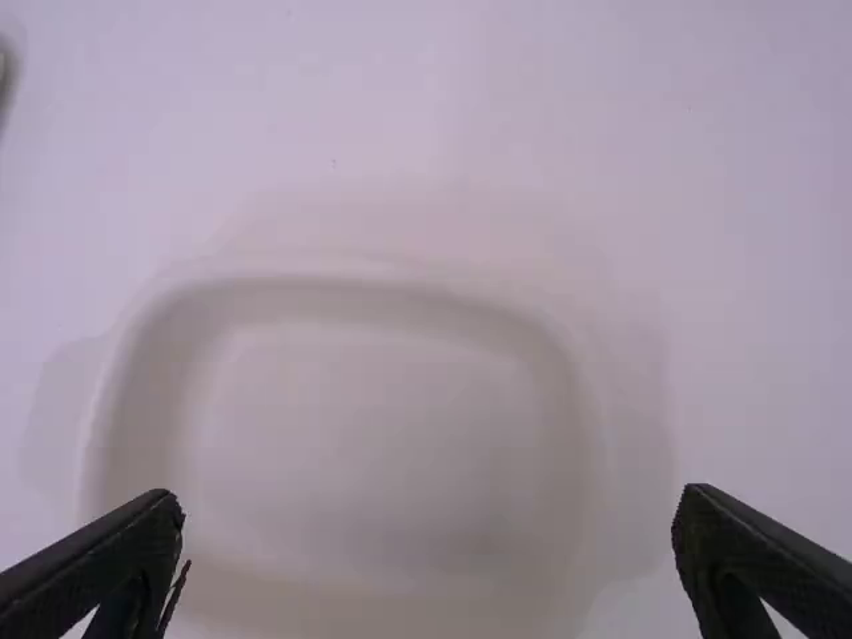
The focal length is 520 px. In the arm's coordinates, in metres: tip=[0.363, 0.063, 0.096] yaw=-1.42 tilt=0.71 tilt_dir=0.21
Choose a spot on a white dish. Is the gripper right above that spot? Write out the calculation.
White dish: at (361, 426)
Spot straight below the gripper: (448, 484)
Gap right in the picture ≈ -0.037 m
Gap up in the picture ≈ 0.024 m
Picture right, in the arm's axes = (cos(yaw), sin(yaw)) = (cos(-1.42), sin(-1.42)) = (0.150, -0.989)
Picture up, in the arm's axes = (-sin(yaw), cos(yaw)) = (0.989, 0.150)
Move = gap right × picture right + gap up × picture up = -0.037 × (0.150, -0.989) + 0.024 × (0.989, 0.150) = (0.018, 0.040) m
Goal = tip + move = (0.363, 0.063) + (0.018, 0.040) = (0.381, 0.103) m
Distance to move = √(0.018² + 0.040²) = 0.044 m
Lined up (within 0.02 m)? 0.044 ≥ 0.02, so no
